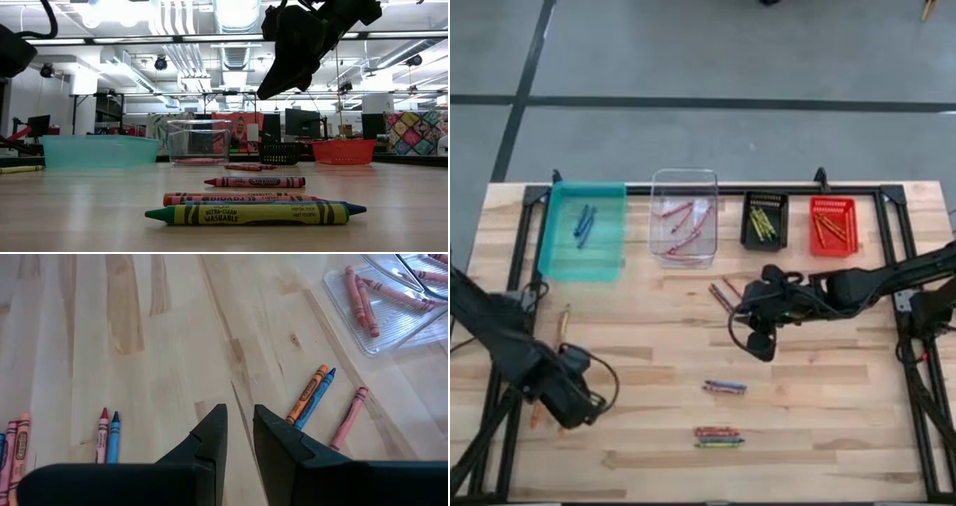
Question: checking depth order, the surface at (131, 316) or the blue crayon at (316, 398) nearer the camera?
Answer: The closer one is the blue crayon at (316, 398).

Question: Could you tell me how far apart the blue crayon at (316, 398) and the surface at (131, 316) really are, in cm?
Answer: Close to 24.2 centimetres.

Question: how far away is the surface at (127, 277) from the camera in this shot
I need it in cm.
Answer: 32.2 centimetres.

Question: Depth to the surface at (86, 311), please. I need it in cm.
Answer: I'd estimate 30.1 centimetres.

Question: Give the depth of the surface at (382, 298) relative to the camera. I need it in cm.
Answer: 27.3 centimetres, roughly.

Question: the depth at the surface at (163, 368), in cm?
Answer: The depth is 25.7 centimetres.

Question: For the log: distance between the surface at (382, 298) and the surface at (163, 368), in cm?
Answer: About 27.5 centimetres.

